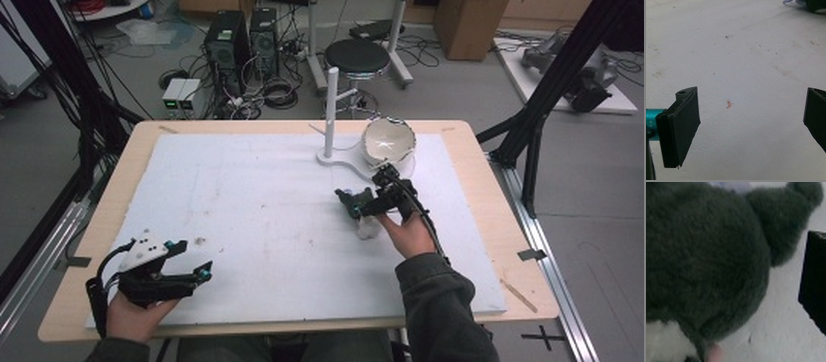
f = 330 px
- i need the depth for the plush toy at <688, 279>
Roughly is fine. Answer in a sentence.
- The plush toy at <688, 279> has a depth from the camera of 10 cm.
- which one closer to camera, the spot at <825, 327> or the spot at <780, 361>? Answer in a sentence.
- Between the spot at <825, 327> and the spot at <780, 361>, the one closer to the camera is the spot at <825, 327>.
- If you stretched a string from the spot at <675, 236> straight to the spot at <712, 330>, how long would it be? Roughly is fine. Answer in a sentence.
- The straight-line distance between the spot at <675, 236> and the spot at <712, 330> is 3 cm.
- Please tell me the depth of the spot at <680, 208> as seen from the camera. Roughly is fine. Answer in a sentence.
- The camera's distance to the spot at <680, 208> comes out to 11 cm.
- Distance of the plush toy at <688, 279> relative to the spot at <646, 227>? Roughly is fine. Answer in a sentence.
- The estimated distance from the plush toy at <688, 279> to the spot at <646, 227> is 2 cm.
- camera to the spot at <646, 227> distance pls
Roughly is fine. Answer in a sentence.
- The depth of the spot at <646, 227> is 10 cm.
